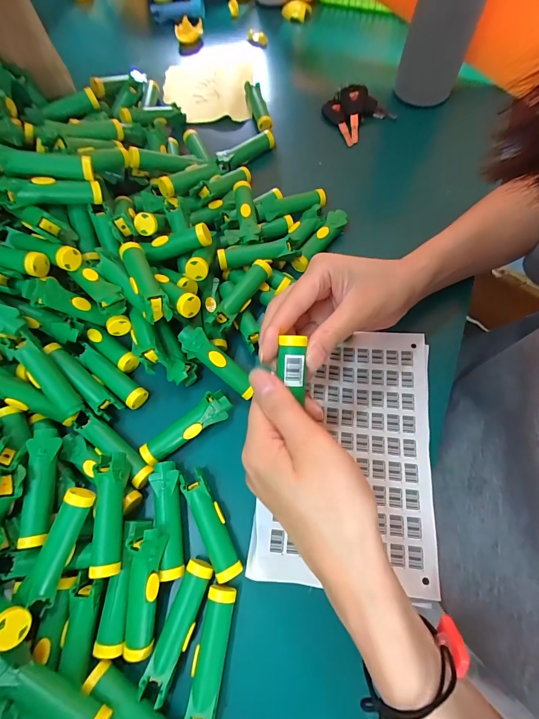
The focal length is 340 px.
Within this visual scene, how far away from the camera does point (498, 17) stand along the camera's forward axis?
384mm

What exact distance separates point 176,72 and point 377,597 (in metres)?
0.663

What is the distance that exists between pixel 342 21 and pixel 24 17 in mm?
468

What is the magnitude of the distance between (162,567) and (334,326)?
0.686ft

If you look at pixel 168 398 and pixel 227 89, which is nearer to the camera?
pixel 168 398

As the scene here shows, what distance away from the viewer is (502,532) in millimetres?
284

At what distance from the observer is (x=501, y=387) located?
1.069 feet

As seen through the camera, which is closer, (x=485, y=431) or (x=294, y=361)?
(x=294, y=361)

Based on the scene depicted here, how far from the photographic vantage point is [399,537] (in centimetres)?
25.9

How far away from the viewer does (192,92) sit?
47.1 centimetres

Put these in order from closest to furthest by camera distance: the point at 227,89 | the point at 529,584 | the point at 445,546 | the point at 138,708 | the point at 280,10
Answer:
the point at 138,708
the point at 529,584
the point at 445,546
the point at 227,89
the point at 280,10

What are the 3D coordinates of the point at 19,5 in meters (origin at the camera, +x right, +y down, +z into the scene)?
(-0.231, -0.328, 0.314)

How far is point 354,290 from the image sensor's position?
0.786 feet

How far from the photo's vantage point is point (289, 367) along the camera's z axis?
0.219m

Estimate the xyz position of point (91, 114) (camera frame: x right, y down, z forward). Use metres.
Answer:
(-0.204, -0.281, 0.389)

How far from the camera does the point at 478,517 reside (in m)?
0.307

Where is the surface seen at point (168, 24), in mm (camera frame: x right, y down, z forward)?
(-172, -570, 578)

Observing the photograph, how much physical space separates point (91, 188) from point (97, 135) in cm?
9.6

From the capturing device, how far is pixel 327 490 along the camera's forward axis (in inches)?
6.54

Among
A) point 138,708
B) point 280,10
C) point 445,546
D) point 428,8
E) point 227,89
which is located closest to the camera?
point 138,708

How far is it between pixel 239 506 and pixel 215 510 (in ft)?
0.103

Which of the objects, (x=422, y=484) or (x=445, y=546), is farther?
(x=445, y=546)

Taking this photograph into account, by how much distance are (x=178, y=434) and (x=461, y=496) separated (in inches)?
10.85
